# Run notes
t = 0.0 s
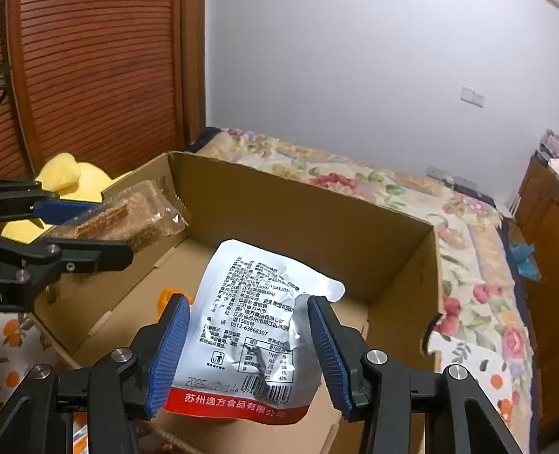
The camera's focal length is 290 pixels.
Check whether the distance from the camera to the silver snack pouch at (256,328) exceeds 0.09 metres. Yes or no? yes
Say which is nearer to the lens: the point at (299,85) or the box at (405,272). the box at (405,272)
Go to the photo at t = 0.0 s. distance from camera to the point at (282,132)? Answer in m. 2.115 metres
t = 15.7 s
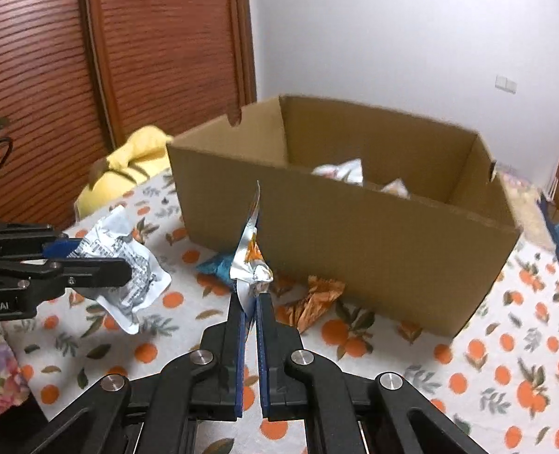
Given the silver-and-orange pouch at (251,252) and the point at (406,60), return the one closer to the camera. the silver-and-orange pouch at (251,252)
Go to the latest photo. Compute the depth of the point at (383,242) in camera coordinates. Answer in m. 0.197 metres
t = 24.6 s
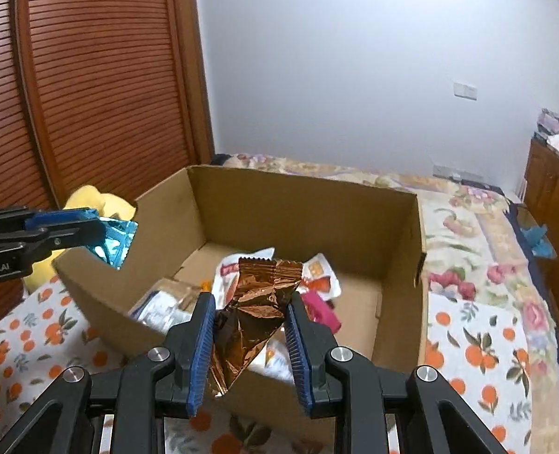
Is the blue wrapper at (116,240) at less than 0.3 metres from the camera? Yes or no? yes
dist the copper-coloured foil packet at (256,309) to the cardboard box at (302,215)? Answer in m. 0.257 metres
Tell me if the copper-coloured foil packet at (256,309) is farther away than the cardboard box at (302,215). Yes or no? no
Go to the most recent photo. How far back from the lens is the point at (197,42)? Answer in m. 1.815 metres
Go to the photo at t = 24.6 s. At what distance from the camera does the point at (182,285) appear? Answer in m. 0.342 metres
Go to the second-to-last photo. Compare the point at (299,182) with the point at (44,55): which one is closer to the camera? the point at (299,182)
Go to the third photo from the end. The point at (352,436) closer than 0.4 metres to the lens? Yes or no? yes
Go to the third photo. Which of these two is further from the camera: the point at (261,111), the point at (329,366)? the point at (261,111)
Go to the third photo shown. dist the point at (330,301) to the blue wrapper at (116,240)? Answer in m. 0.245 metres
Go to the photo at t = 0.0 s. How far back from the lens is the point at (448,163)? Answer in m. 1.757 metres
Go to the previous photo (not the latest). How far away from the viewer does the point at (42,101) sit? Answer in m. 0.537 metres
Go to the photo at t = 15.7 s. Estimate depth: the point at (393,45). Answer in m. 1.580 metres
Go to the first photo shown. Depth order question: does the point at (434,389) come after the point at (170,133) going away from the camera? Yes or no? no
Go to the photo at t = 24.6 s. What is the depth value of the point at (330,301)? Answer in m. 0.331 metres
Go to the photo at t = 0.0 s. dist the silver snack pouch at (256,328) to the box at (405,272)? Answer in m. 0.208 metres
